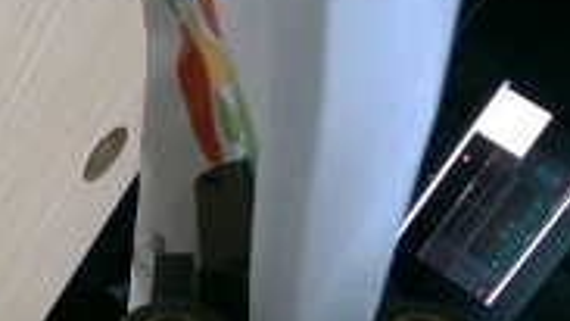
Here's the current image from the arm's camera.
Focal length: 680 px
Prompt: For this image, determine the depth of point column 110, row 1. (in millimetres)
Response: Maybe 372 millimetres.

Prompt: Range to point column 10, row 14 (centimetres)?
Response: It's 30.0 centimetres away.

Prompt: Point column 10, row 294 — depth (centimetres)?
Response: Point column 10, row 294 sits about 48.7 centimetres away.

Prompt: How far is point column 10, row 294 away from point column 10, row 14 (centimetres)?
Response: Roughly 26.4 centimetres in a straight line.

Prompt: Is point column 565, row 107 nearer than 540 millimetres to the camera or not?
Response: No.

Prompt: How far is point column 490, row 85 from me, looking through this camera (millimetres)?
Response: 1344 millimetres from the camera.

